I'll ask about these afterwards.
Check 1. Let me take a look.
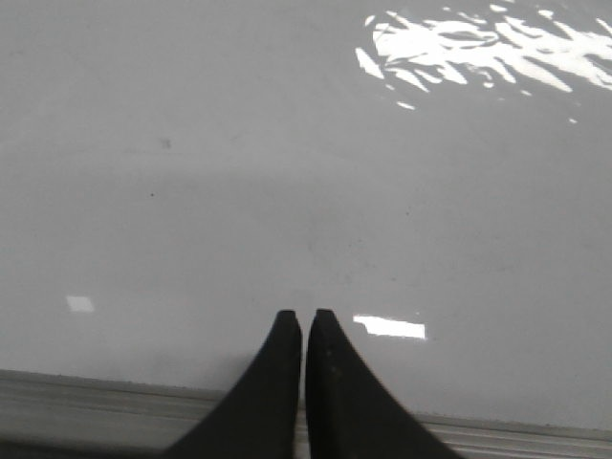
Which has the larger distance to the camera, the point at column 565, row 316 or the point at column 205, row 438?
the point at column 565, row 316
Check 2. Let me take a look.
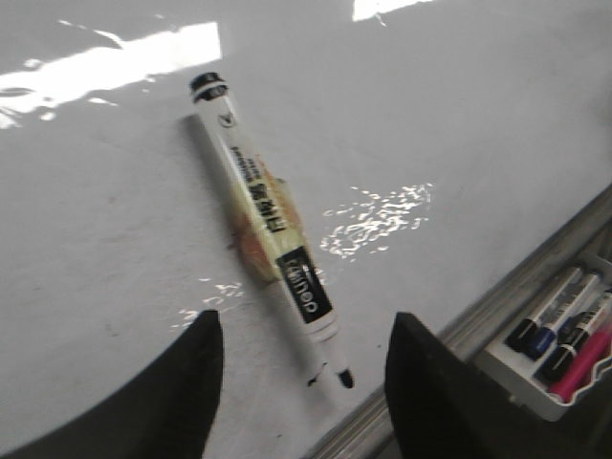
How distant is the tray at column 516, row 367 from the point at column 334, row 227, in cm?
28.2 centimetres
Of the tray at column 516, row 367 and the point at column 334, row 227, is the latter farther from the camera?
no
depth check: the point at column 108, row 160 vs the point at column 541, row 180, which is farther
the point at column 541, row 180
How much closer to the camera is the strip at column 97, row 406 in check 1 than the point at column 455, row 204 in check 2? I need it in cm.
11.3 centimetres
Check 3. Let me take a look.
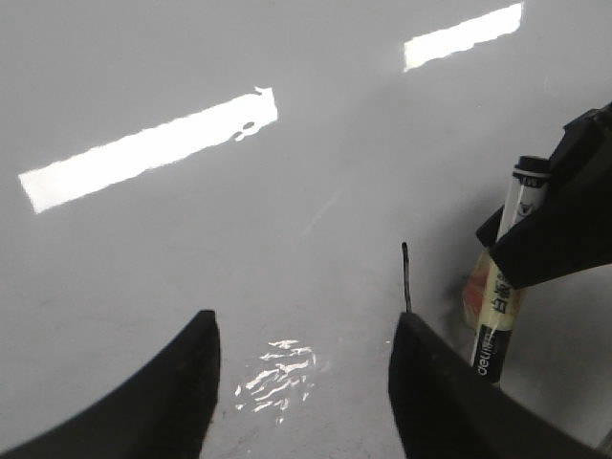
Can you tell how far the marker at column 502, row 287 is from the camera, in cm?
21.6 centimetres
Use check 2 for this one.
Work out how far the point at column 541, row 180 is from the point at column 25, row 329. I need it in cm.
28.6 centimetres
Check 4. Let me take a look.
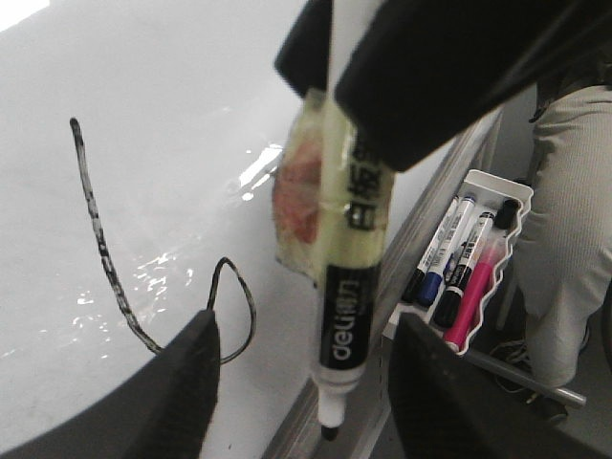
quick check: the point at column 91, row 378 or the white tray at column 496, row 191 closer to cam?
the point at column 91, row 378
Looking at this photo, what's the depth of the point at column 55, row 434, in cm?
6.5 centimetres
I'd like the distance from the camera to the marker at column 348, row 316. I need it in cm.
9.9 centimetres
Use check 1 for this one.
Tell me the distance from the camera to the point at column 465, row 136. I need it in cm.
15.5 centimetres
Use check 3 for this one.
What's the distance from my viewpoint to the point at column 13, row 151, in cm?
19.7 centimetres
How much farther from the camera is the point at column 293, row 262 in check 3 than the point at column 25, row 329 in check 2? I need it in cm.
7.1 centimetres
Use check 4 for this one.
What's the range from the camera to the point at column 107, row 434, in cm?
6.5 centimetres
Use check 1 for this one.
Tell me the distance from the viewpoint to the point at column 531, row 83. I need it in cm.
16.1 centimetres
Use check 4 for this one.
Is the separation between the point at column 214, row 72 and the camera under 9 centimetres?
no
